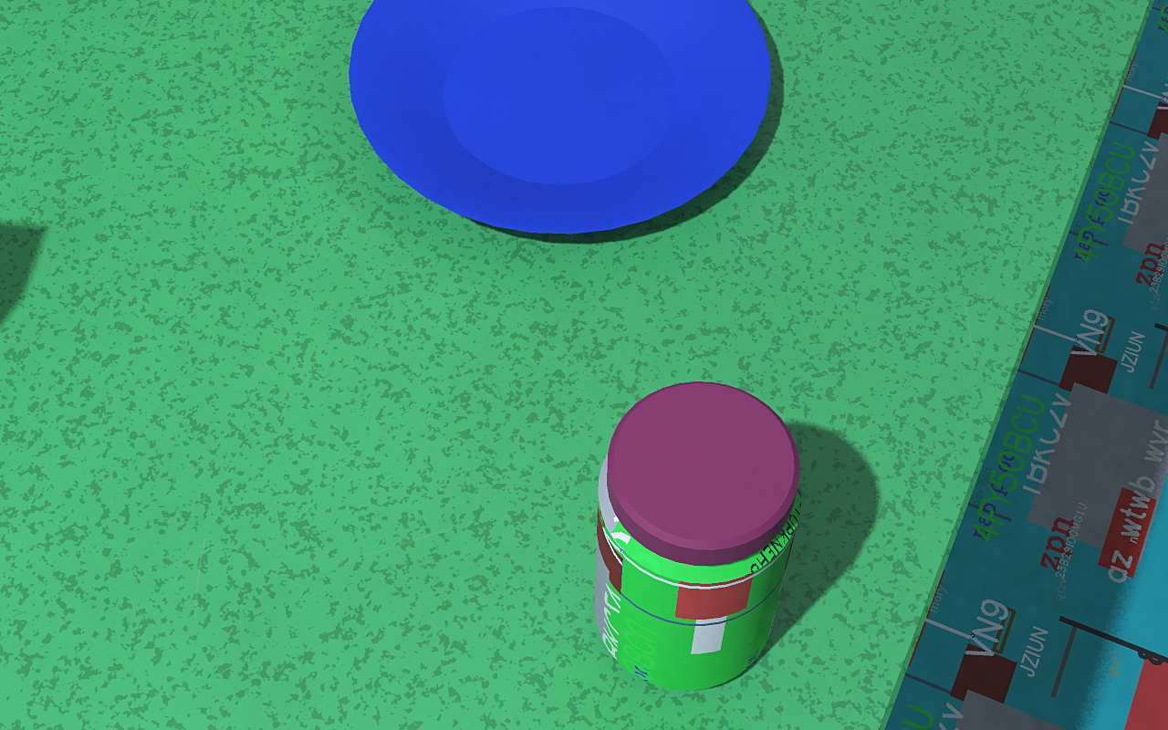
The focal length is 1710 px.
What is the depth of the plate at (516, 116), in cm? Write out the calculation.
True span ≈ 17.1 cm
Endpoints: (357, 116), (763, 116)
Span in pixels = 763 - 357 = 406 px
Distance from the camera = focal length · true span / span in pixels = 1710 · 17.1 / 406 = 72.0 cm
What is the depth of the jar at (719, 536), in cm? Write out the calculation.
True span ≈ 6.2 cm
Endpoints: (597, 532), (793, 539)
Span in pixels = √((793 - 597)² + (539 - 532)²) = 196 px
Distance from the camera = focal length · true span / span in pixels = 1710 · 6.2 / 196 = 54.1 cm
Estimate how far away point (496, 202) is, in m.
0.707
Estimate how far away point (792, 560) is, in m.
0.637
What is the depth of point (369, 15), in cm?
75.2
